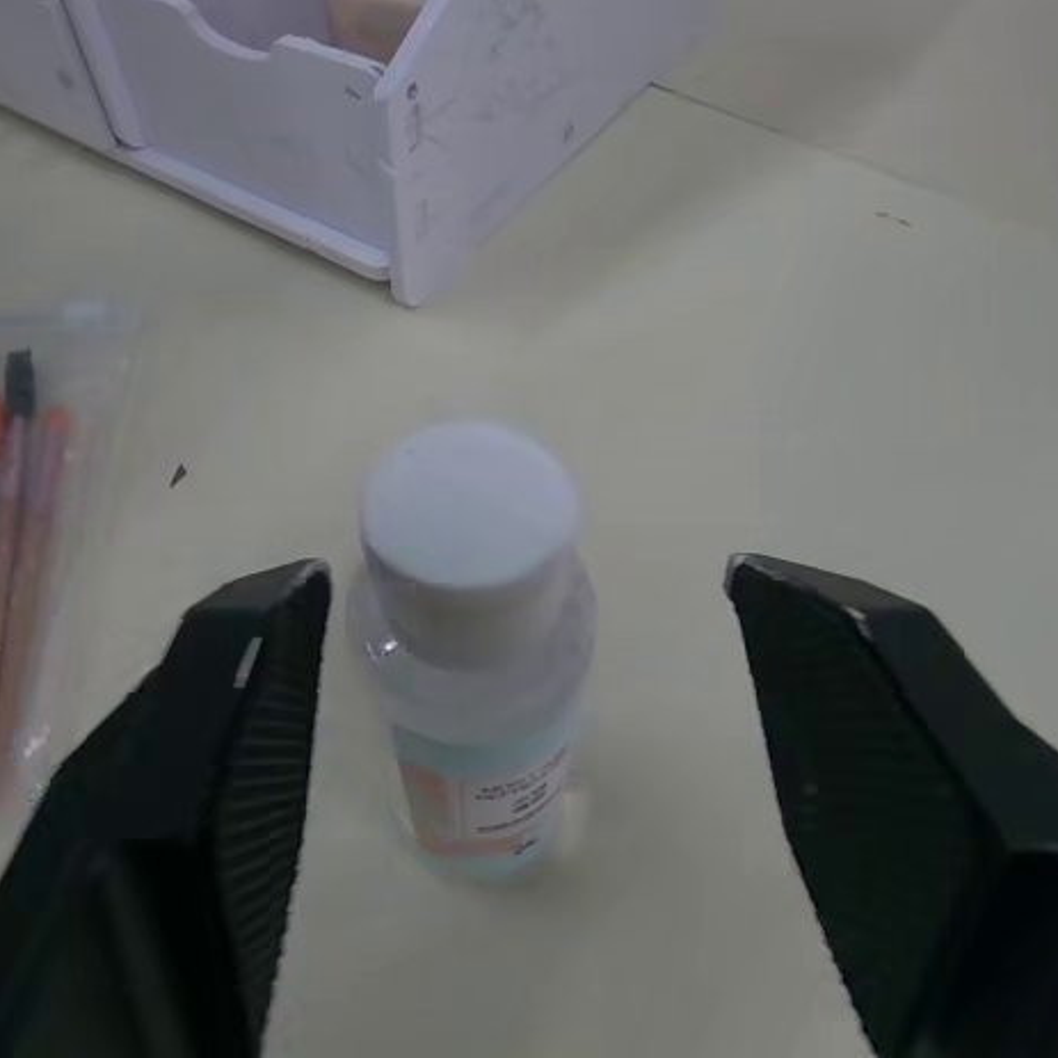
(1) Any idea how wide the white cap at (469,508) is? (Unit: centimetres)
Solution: Around 2 centimetres
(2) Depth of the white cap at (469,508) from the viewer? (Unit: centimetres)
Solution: Around 9 centimetres
